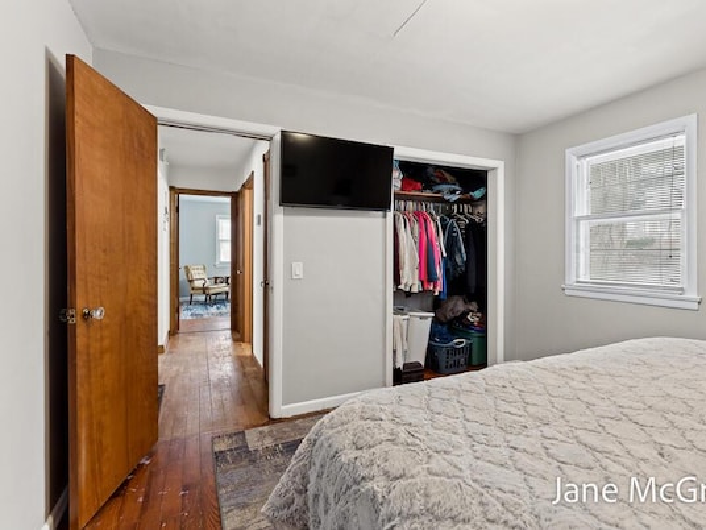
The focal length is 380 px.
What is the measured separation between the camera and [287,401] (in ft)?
9.09

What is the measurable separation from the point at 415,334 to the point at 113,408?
2.38 m

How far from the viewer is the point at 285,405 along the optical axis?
2.76 metres

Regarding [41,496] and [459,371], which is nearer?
[41,496]

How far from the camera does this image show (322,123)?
284cm

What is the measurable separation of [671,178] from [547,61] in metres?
1.23

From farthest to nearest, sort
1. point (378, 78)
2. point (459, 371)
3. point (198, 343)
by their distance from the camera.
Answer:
point (198, 343) > point (459, 371) > point (378, 78)

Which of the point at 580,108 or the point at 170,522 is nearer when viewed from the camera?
the point at 170,522

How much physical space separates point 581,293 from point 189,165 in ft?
16.9

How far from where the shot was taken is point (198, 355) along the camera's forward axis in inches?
178

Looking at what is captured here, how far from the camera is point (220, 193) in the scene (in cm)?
575

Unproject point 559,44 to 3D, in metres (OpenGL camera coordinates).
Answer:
(1.16, 1.24, -2.03)

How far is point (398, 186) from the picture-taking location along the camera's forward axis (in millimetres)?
3526

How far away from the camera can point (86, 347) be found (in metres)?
1.70

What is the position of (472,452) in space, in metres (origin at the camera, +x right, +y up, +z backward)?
(0.27, -0.43, -0.84)

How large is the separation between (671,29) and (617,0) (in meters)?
0.48

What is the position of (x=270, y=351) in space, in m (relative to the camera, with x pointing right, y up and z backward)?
(-0.58, -0.62, -2.75)

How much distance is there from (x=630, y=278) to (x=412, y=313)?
1.82 metres

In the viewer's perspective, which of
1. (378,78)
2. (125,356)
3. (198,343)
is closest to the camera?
(125,356)

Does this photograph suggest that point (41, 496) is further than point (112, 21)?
No

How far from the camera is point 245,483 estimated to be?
197cm

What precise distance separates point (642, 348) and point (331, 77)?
7.88ft

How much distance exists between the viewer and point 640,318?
103 inches
